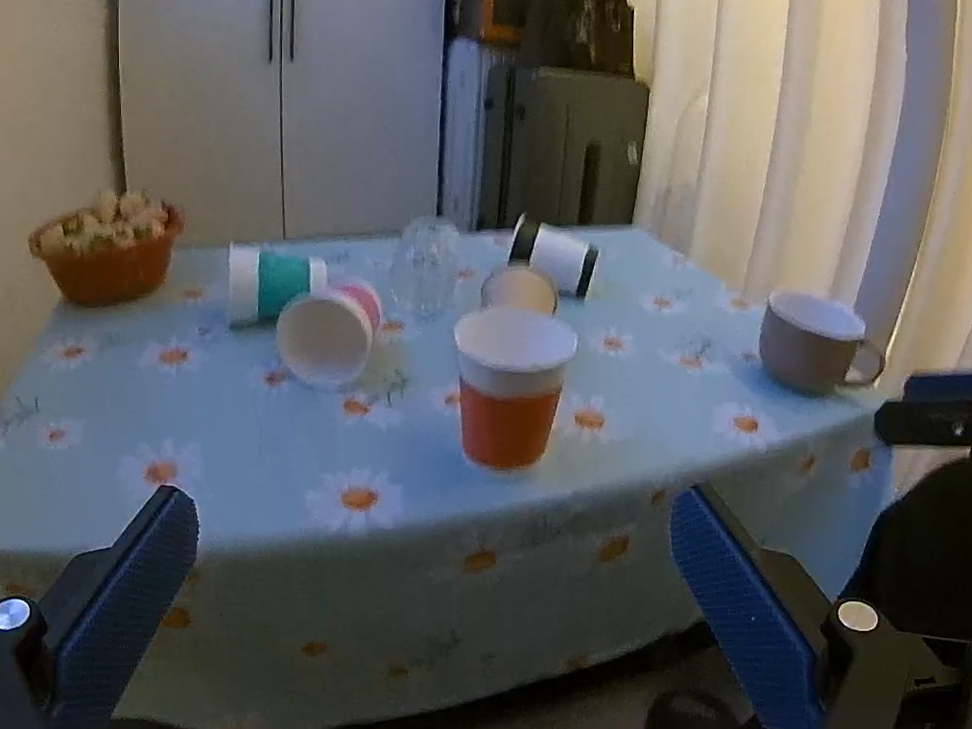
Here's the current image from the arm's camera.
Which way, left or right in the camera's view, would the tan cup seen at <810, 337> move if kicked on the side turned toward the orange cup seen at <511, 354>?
right

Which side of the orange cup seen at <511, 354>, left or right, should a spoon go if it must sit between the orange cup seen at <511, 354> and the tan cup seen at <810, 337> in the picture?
right

